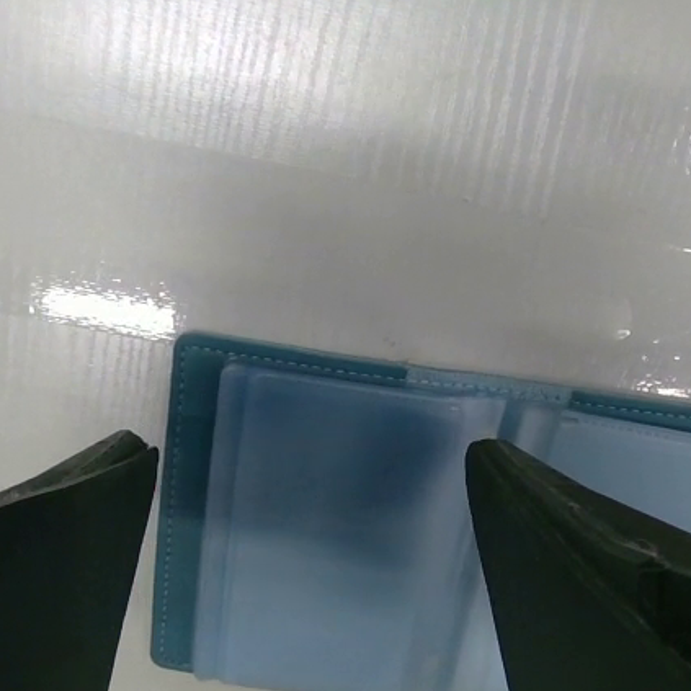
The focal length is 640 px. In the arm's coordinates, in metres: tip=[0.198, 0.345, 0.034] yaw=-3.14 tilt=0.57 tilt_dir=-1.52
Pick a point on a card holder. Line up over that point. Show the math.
Card holder: pixel (317, 561)
Going straight down, the gripper lands at: (311, 425)
Error right in the picture ≈ 0.002 m
Error up in the picture ≈ -0.039 m
Picture right, in the arm's axes = (cos(yaw), sin(yaw)) = (cos(-3.14), sin(-3.14)) = (-1.000, -0.002)
Picture up, in the arm's axes = (-sin(yaw), cos(yaw)) = (0.002, -1.000)
Move = error right * picture right + error up * picture up = 0.002 * (-1.000, -0.002) + (-0.039) * (0.002, -1.000) = (-0.002, 0.039) m
New position = tip + move = (0.198, 0.345) + (-0.002, 0.039) = (0.196, 0.384) m
Length of the move = sqrt((-0.002)^2 + 0.039^2) = 0.039 m
Already lined up (within 0.02 m)? 0.039 >= 0.02, so no
